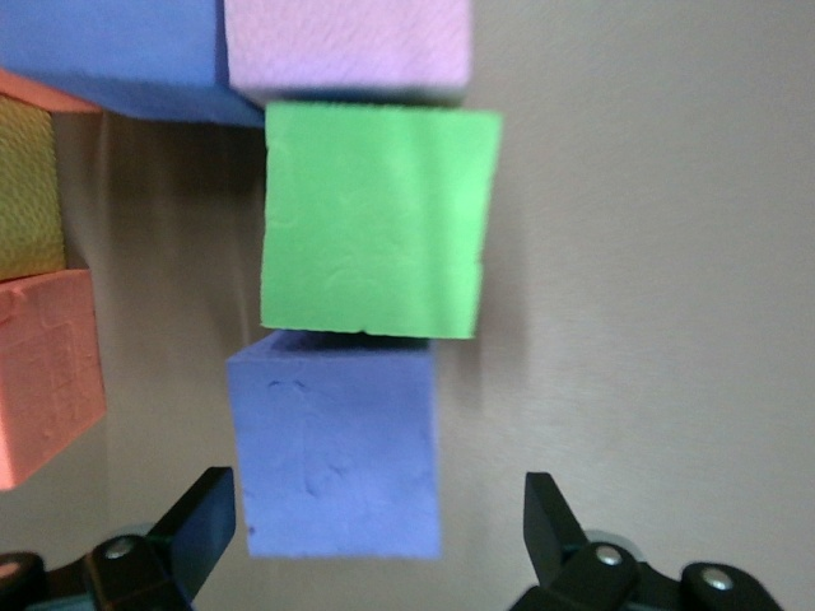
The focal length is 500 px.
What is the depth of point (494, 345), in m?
0.193
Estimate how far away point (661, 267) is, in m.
0.185
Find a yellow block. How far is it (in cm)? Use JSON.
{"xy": [32, 247], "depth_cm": 17.3}
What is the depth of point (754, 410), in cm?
19.3
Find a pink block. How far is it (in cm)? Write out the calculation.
Position in the image: (52, 393)
Edges: (52, 274), (52, 456)
Size in the image = 456 − 274 = 182 px
Physical size ≈ 6.4 cm
Distance from the camera = focal length × physical size ÷ size in the image = 500 × 6.4 ÷ 182 = 17.6 cm
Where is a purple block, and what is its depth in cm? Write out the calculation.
Position in the image: (333, 407)
Edges: (237, 449), (434, 441)
Size in the image = √((434 − 237)² + (449 − 441)²) = 197 px
Physical size ≈ 5.2 cm
Distance from the camera = focal length × physical size ÷ size in the image = 500 × 5.2 ÷ 197 = 13.2 cm
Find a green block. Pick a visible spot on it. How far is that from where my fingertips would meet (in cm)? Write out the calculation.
Where the fingertips would meet: pixel (380, 497), depth ≈ 16.4 cm
Green block: pixel (377, 190), depth ≈ 12.3 cm
Forward = object depth − fingertip depth = 12.3 − 16.4 = -4.1 cm
Right of the fingertips ≈ 0.2 cm
Down from the fingertips ≈ -9.2 cm
Total distance = √(forward² + right² + down²) = √((-4.1)² + 0.2² + (-9.2)²) = 10.1 cm
